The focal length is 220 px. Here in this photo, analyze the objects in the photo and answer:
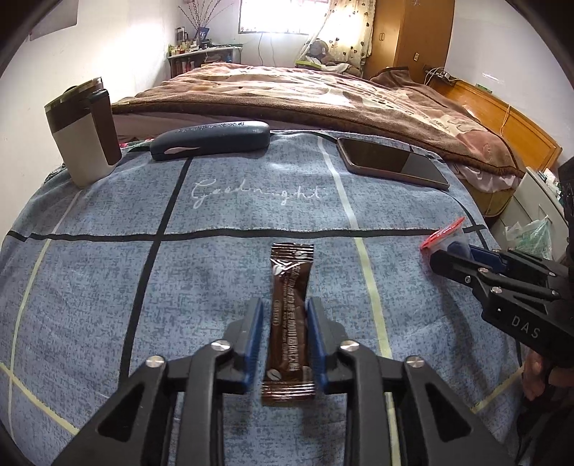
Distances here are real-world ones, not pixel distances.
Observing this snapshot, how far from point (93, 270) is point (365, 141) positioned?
1.120 feet

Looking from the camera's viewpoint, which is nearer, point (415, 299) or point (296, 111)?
point (415, 299)

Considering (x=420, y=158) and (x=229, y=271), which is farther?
(x=420, y=158)

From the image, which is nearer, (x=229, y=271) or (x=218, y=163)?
(x=229, y=271)

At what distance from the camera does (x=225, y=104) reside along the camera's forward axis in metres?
0.457

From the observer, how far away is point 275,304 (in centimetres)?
11.9

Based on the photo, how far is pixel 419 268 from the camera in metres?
0.148

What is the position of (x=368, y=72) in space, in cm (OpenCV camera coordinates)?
(93.3, -193.9, 174.5)

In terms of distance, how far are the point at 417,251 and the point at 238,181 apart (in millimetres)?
168

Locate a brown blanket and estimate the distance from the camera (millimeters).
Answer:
[305,97], 666 millimeters

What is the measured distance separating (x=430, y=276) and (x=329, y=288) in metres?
0.085

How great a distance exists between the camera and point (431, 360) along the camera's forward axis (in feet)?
0.343

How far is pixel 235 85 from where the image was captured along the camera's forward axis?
0.726 m

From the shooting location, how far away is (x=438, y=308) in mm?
127

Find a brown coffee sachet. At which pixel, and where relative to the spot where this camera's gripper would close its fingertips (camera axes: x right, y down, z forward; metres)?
[290,315], offset (0.003, 0.002, -0.015)

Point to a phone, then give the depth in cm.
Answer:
(391, 163), 23.8 cm

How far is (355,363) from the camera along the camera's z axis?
0.223ft

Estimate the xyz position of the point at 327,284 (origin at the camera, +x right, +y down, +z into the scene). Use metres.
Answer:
(0.028, 0.024, 0.138)

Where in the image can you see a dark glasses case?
(210, 140)

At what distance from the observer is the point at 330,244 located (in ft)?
0.518

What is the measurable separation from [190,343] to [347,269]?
0.110 m
